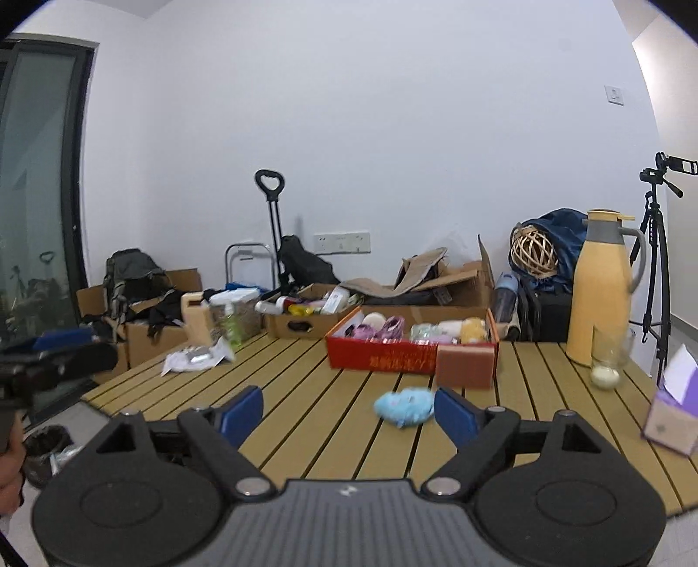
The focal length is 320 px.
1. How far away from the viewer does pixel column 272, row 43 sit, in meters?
Approximately 1.194 m.
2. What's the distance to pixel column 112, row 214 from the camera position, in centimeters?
Somewhere near 159.6 cm.
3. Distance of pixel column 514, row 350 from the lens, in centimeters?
Approximately 66.4 cm.
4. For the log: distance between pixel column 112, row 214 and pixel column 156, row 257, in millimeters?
Around 446 mm, point to point.
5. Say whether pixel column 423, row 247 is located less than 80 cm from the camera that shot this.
No
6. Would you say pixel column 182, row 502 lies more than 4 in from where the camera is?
No
